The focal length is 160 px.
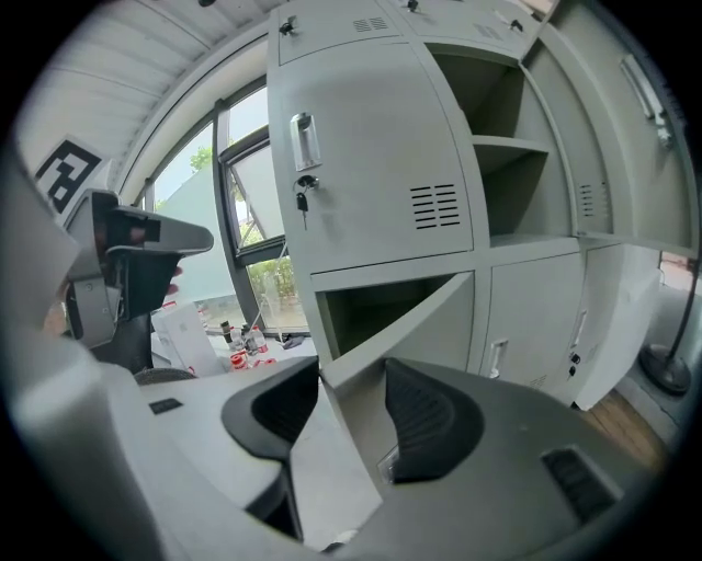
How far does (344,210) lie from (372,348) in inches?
7.71

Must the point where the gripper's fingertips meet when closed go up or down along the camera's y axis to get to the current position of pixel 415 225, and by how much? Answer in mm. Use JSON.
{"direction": "up", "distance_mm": 126}

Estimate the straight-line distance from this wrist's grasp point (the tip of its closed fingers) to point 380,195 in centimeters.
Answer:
20.9

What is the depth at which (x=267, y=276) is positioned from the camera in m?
1.234

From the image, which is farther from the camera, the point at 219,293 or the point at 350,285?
the point at 219,293

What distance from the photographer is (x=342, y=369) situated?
9.5cm

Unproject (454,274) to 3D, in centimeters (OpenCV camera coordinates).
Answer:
(16.0, -0.3, 23.3)

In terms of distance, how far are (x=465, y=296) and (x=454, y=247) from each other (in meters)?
0.074

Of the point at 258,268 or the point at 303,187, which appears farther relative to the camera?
the point at 258,268

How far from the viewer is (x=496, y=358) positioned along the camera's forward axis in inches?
9.50

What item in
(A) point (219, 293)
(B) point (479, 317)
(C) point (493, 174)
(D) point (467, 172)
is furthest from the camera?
(A) point (219, 293)

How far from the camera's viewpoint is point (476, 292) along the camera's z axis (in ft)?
0.748

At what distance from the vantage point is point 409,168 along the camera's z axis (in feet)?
0.672

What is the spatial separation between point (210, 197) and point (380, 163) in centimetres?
164.3

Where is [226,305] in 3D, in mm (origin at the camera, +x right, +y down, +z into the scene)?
(-1215, 283, 1372)

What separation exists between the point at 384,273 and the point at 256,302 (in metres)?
1.336

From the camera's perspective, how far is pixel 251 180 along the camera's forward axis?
43.89 inches

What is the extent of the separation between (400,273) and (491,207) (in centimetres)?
55.1

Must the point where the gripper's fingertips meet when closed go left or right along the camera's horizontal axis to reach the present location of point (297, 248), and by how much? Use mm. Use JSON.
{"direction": "left", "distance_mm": 81}

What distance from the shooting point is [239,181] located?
1.121m

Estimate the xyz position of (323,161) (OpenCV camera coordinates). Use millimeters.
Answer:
(-44, -175, 221)

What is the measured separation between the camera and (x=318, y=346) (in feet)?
0.985

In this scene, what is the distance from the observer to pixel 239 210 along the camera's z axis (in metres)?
1.165

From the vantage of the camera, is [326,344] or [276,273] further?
[276,273]

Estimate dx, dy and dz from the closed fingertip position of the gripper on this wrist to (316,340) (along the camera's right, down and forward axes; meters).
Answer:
(-0.060, 0.069, 0.191)

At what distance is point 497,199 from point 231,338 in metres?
1.667

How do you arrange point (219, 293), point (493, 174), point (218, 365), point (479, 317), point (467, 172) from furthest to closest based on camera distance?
point (219, 293)
point (218, 365)
point (493, 174)
point (479, 317)
point (467, 172)
